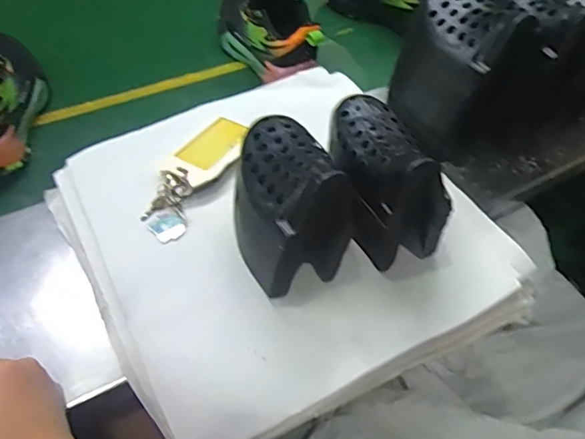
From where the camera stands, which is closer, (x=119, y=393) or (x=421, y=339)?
(x=421, y=339)

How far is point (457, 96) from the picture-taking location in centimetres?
57.8

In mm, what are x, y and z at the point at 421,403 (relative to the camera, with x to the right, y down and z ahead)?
(172, 246, 692)

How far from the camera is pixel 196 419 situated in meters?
0.438

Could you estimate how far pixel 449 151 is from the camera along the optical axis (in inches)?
25.15

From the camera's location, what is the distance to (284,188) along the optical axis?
43.3 cm

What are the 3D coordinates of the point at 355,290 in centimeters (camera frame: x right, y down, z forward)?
(6.0, 6.8, 49.7)

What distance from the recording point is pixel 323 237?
0.440m

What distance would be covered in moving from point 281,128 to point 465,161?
0.286 meters

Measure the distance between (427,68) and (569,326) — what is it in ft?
1.756

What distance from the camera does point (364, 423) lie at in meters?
0.639

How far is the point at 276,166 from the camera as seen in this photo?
452 mm

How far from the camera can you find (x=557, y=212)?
126.3cm

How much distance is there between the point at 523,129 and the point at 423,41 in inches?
7.15

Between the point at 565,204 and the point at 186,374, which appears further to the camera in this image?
the point at 565,204

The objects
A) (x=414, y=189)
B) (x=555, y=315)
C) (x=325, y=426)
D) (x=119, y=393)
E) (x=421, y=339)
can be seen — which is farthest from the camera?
(x=555, y=315)

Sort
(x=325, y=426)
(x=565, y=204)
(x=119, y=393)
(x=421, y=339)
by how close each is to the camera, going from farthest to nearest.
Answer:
(x=565, y=204) > (x=325, y=426) > (x=119, y=393) > (x=421, y=339)

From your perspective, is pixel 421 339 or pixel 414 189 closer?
pixel 414 189

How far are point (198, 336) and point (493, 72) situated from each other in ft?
1.334

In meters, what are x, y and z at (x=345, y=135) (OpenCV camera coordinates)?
(0.050, -0.079, 0.483)

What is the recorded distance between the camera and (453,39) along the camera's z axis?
56.3 centimetres

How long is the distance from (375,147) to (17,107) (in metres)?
0.434

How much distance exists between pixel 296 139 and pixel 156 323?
0.209 metres
